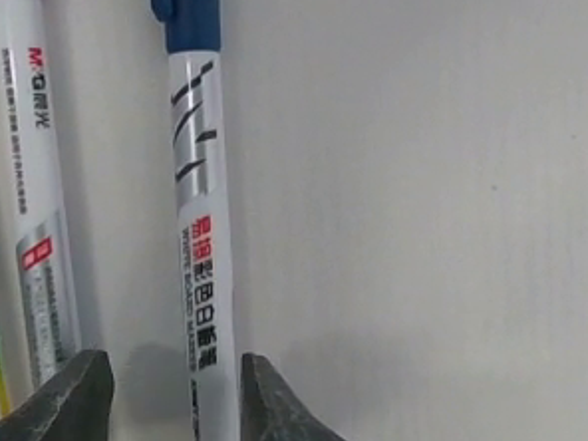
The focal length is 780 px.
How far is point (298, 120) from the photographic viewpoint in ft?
0.53

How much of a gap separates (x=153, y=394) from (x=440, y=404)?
62 millimetres

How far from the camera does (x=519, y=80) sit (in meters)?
0.17

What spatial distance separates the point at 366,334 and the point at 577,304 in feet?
0.16

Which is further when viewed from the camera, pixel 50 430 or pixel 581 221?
pixel 581 221

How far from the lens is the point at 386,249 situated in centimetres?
16.7

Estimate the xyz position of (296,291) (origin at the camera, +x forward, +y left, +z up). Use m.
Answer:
(0.163, 0.000, -0.015)

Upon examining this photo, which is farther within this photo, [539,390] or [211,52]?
[539,390]

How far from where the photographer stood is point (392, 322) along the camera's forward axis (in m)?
0.17

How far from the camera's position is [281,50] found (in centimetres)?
16.0

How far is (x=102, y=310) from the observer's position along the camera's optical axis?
0.15 metres

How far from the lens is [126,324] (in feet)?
0.51

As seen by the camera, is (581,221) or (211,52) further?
(581,221)

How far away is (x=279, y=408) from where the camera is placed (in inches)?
4.32

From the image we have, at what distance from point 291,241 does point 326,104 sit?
0.095 ft

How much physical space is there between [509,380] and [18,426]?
113mm

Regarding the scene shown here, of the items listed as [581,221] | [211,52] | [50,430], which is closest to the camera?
[50,430]

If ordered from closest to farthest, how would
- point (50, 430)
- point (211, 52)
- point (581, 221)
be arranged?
point (50, 430) < point (211, 52) < point (581, 221)

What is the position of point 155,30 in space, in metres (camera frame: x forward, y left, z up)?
(0.155, 0.028, 0.037)

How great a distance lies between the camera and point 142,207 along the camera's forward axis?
15.6 centimetres

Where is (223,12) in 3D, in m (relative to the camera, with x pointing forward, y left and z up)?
(0.158, 0.014, 0.041)

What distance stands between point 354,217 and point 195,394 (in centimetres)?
4.9

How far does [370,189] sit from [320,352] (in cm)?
3.6
